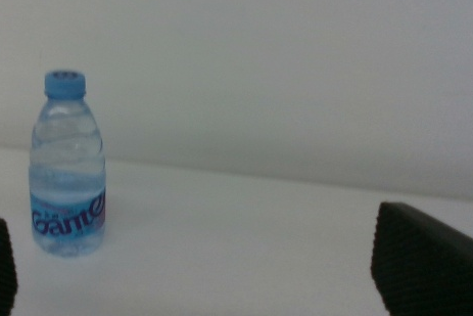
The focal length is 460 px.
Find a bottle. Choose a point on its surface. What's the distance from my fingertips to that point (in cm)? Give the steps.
Where the fingertips would meet: pixel (198, 259), depth ≈ 11.9 cm
Bottle: pixel (66, 153), depth ≈ 37.5 cm
Ahead = object depth - fingertip depth = 37.5 - 11.9 = 25.6 cm
Right of the fingertips ≈ -9.1 cm
Down from the fingertips ≈ -1.6 cm
Straight-line distance = √(ahead² + right² + down²) = √(25.6² + (-9.1)² + (-1.6)²) = 27.2 cm
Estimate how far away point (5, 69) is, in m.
0.616
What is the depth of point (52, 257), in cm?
42.0
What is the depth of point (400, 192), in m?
0.636
